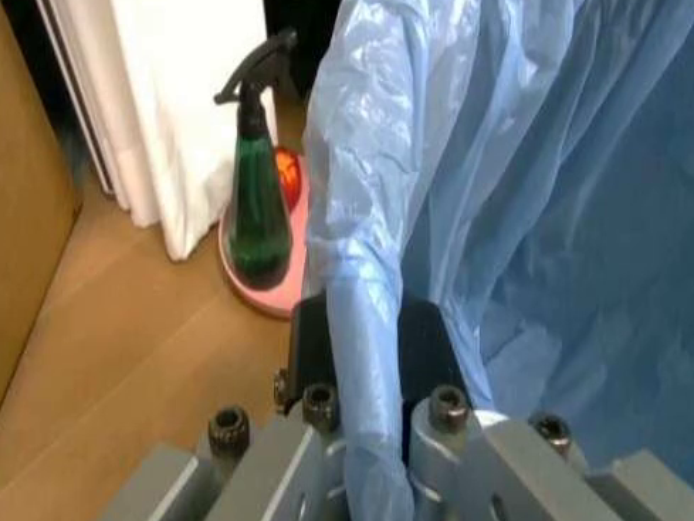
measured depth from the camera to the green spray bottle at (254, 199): 0.513m.
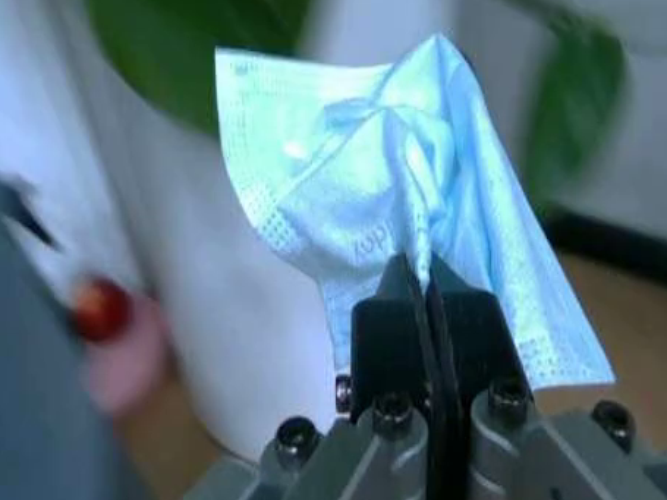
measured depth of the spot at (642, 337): 0.513m.
